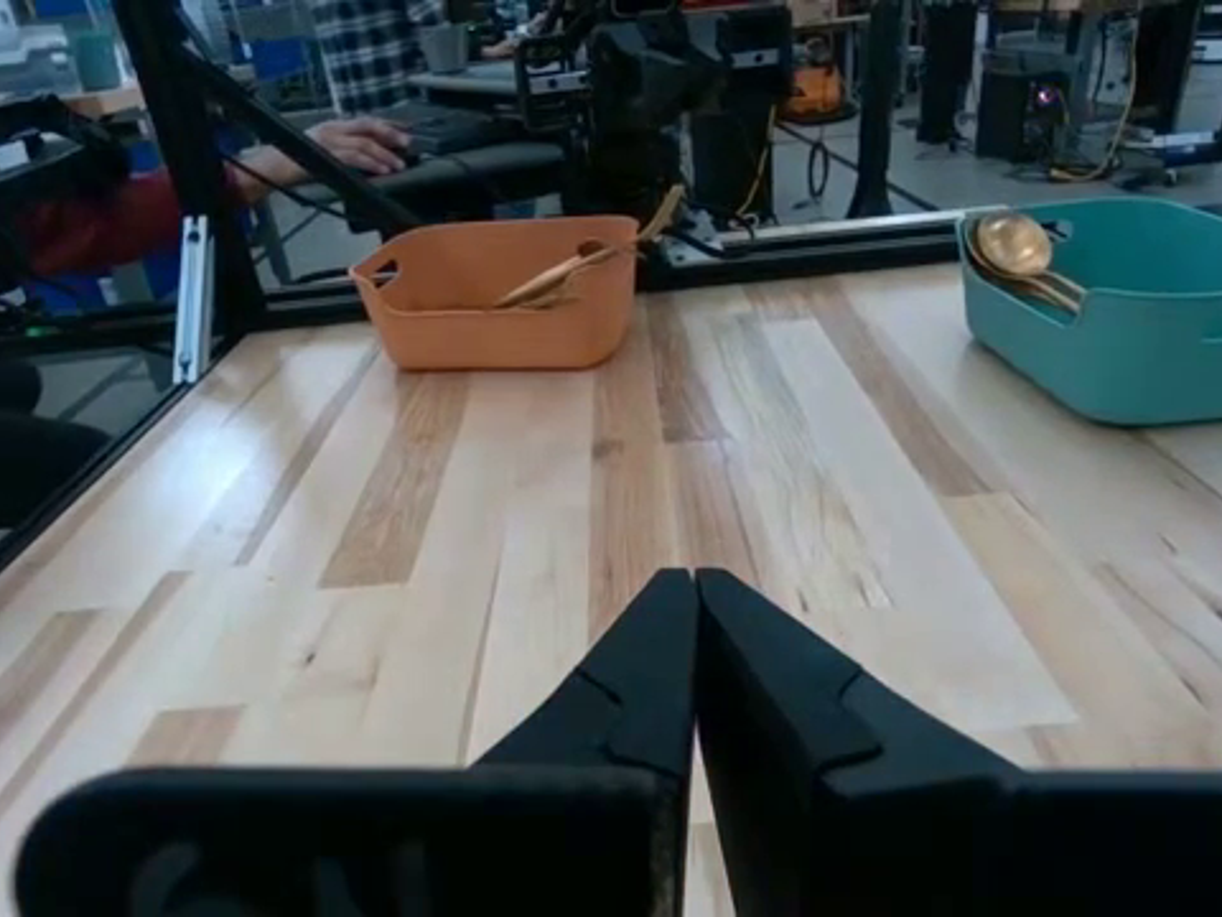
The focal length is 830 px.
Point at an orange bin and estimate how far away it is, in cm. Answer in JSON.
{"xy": [434, 281], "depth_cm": 70.3}
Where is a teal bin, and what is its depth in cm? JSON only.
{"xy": [1213, 304], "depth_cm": 40.3}
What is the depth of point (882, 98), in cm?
313.9
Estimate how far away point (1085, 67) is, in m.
4.125
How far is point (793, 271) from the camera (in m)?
0.748
